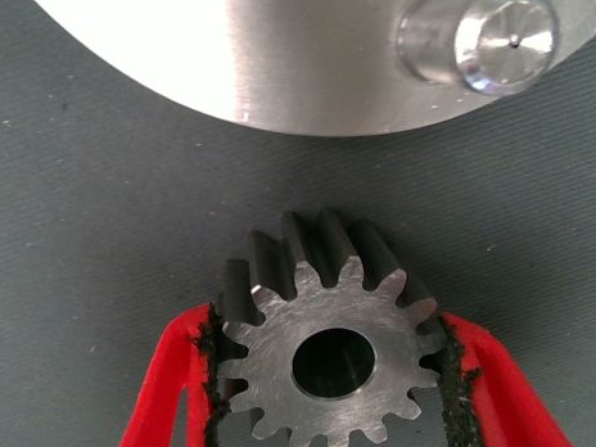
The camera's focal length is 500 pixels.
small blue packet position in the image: Not in the image
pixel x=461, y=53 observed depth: 68 millimetres
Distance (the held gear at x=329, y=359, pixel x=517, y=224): 54 millimetres
